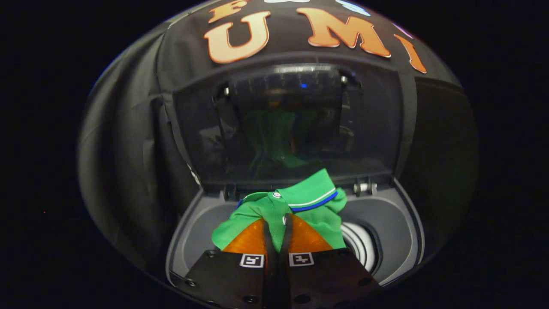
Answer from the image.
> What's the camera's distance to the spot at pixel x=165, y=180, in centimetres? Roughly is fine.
~48 centimetres
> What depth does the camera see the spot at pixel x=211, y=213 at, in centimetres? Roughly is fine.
~19 centimetres
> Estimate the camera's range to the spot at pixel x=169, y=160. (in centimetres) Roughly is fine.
~49 centimetres
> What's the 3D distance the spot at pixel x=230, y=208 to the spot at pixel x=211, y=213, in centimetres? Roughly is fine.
~3 centimetres
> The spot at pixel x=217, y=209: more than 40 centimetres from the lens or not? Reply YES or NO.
NO
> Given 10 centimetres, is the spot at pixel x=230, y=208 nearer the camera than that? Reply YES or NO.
NO
